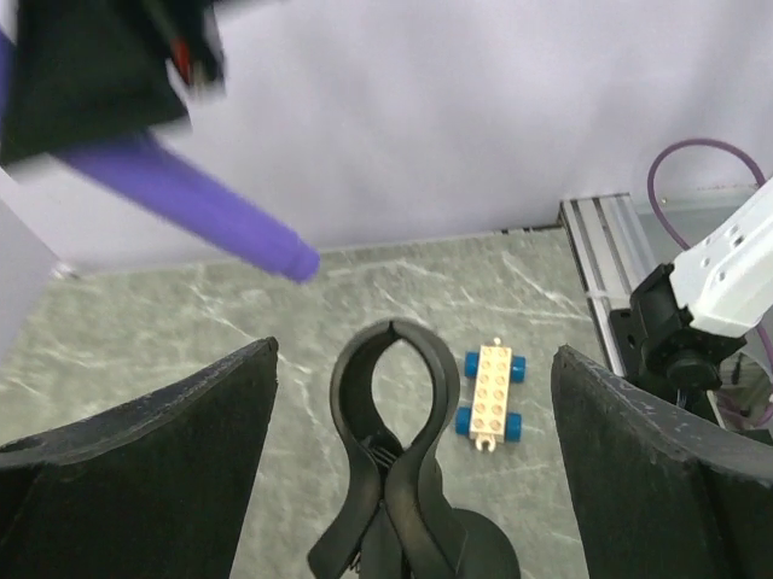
Question: Fingertips to the black clip @ (x=399, y=536): how far? I need it in inches. Roughly is fine.
Answer: Approx. 3 inches.

